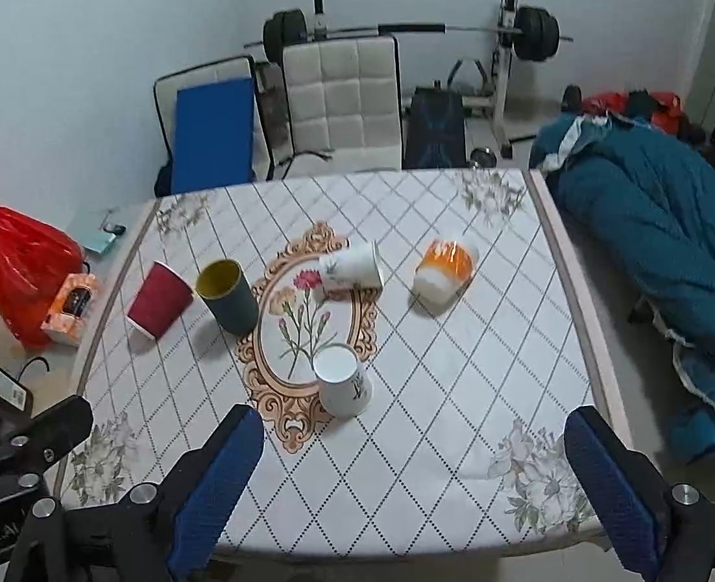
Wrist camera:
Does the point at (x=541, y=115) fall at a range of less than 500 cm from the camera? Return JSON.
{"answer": true}
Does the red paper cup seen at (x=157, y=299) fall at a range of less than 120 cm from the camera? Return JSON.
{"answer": true}
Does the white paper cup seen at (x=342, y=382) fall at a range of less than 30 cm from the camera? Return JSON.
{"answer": false}
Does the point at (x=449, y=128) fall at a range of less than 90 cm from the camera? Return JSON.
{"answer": false}
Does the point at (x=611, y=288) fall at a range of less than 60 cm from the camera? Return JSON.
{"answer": false}
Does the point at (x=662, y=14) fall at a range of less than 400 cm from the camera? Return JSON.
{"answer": true}
